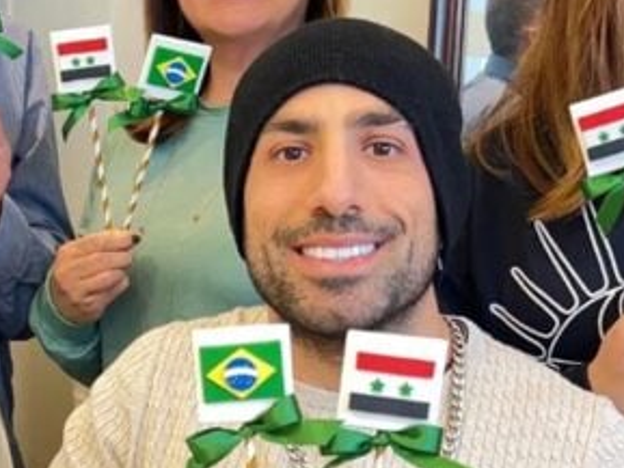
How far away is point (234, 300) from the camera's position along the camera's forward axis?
1.37 m

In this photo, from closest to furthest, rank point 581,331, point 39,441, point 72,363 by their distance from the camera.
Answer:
point 581,331 < point 72,363 < point 39,441

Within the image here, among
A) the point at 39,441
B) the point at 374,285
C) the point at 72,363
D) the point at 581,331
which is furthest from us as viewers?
the point at 39,441

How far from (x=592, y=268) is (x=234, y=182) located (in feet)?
1.27

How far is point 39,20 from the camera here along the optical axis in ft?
7.52

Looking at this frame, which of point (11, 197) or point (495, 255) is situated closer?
point (495, 255)

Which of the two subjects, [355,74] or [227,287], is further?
[227,287]

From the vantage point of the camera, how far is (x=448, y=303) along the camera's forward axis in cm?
134

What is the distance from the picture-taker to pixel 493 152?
4.46 ft

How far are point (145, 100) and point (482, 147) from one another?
39 cm

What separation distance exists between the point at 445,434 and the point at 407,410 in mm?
212

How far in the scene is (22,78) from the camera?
1568mm

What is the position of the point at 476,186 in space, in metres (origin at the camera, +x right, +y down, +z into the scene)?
(0.17, -0.05, 1.33)

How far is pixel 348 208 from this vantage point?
3.27 feet

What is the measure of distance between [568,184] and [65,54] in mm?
568

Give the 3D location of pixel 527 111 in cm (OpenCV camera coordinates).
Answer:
(23, -13, 137)

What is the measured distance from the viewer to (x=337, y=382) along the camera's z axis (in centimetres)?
107

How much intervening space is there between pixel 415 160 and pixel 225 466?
0.31 metres

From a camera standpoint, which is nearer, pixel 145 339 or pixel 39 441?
pixel 145 339

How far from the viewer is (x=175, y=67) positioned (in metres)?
1.42

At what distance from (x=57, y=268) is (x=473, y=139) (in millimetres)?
490

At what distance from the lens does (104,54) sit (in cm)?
139

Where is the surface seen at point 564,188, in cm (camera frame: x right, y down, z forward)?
(25, -5, 126)
